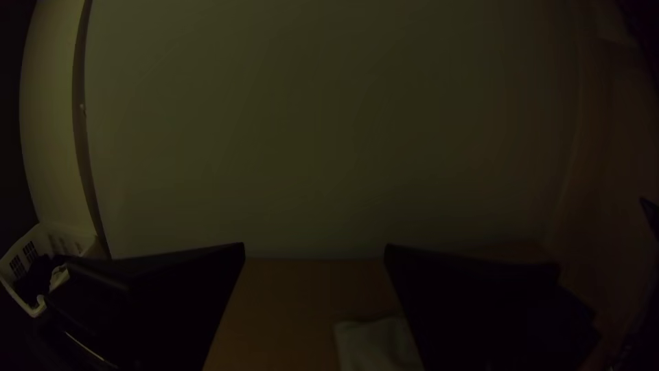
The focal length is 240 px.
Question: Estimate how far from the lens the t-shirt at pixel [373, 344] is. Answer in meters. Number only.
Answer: 0.353

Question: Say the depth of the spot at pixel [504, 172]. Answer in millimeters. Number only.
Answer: 583

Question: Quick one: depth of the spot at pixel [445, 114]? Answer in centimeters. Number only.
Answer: 51.0

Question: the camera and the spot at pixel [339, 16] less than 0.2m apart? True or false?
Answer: false

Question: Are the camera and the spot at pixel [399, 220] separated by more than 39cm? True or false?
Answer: true

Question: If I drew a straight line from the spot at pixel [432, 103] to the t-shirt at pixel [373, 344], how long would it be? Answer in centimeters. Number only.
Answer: 54.2

